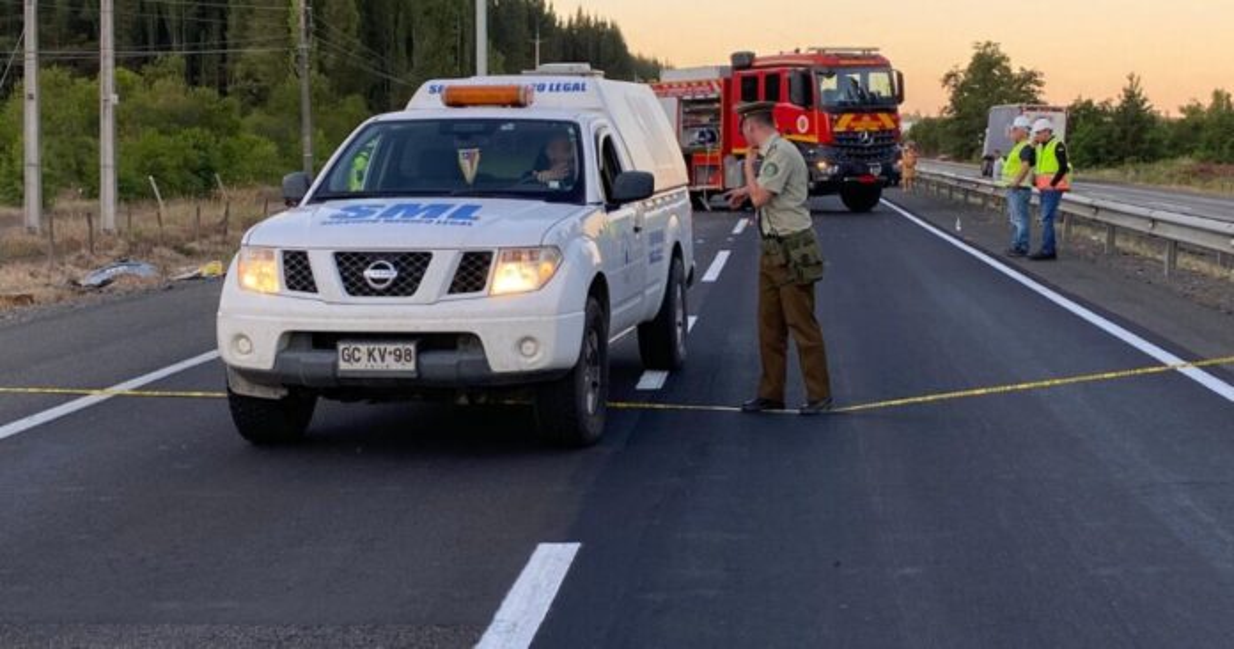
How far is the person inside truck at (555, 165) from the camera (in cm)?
885.2
